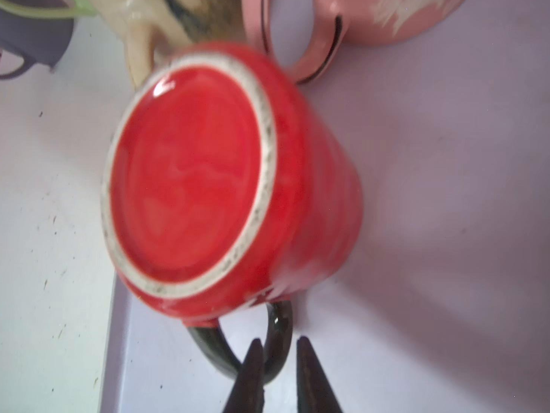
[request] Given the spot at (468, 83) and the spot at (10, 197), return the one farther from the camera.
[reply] I'd go with the spot at (10, 197).
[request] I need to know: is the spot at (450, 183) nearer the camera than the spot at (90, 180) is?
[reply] yes
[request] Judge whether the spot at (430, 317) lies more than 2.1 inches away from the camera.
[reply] yes
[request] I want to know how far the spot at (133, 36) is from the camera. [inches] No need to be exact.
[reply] It's roughly 5 inches from the lens.
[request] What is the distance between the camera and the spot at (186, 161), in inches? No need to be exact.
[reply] About 3 inches.
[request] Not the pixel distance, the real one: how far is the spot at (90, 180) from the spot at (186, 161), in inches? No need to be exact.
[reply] Straight line: 9 inches.
